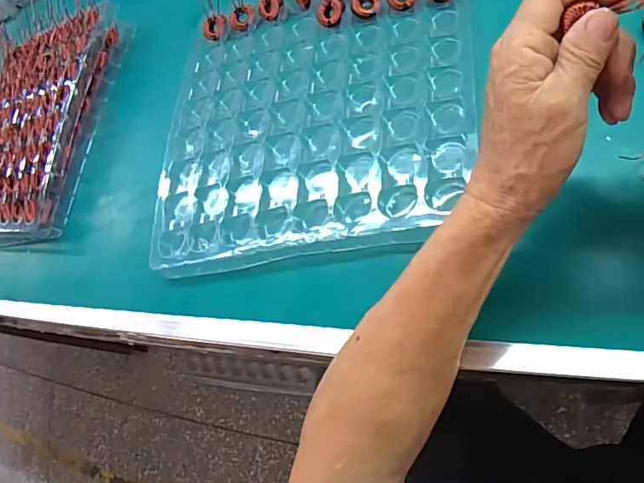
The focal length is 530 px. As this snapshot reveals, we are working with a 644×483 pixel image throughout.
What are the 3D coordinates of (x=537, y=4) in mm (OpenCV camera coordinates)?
(97, -121, 227)

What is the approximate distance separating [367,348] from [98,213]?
36.9cm

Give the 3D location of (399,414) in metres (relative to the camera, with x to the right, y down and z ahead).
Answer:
(0.042, 0.098, 0.286)

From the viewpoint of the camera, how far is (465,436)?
0.48 meters

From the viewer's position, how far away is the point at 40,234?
0.54 m

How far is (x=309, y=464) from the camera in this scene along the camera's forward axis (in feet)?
0.98

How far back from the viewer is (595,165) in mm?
332

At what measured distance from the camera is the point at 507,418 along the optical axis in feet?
1.58

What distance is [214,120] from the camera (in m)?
0.47

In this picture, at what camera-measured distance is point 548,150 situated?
22.9 centimetres

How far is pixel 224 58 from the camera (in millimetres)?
505

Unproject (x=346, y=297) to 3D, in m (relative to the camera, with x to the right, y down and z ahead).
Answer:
(0.018, 0.041, 0.387)

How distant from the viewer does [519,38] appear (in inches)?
8.98
